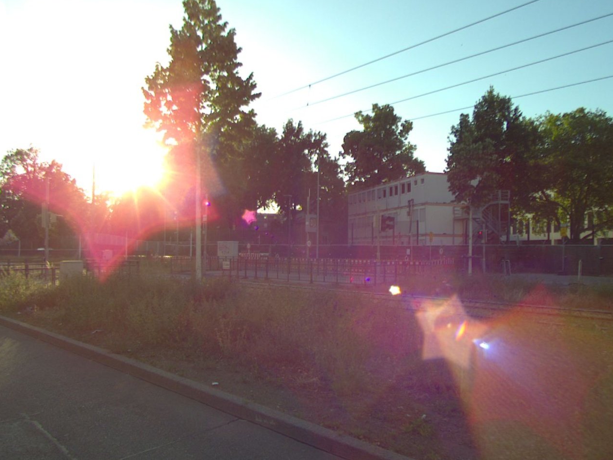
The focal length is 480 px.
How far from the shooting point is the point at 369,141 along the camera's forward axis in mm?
72041

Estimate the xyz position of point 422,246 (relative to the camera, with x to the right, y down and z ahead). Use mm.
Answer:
(10740, 1461, 45241)

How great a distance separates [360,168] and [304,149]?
538 inches

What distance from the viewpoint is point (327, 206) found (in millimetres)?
54977

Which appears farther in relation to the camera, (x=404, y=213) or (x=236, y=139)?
(x=404, y=213)

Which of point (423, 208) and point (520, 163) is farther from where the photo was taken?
point (520, 163)

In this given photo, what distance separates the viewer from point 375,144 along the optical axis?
2674 inches

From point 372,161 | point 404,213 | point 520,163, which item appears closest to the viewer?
point 404,213

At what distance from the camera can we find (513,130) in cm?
5086

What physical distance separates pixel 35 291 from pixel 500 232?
40982mm

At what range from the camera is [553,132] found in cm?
5891

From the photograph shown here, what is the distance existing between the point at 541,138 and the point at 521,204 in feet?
24.9

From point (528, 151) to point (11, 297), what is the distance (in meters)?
51.3

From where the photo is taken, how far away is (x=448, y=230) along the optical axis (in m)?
45.4

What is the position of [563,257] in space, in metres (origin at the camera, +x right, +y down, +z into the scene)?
(18.86, 2.00, 36.26)

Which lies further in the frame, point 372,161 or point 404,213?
point 372,161

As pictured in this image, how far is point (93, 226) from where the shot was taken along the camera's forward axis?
4443cm

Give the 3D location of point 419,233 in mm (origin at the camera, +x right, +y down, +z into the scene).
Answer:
(10516, 337, 45470)

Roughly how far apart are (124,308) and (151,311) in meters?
0.53

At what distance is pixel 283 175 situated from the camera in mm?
51367

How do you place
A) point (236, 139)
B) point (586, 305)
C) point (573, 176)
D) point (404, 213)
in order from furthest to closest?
point (573, 176) > point (404, 213) > point (586, 305) > point (236, 139)

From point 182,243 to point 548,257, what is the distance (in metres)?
54.6

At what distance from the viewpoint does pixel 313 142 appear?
57.5 metres
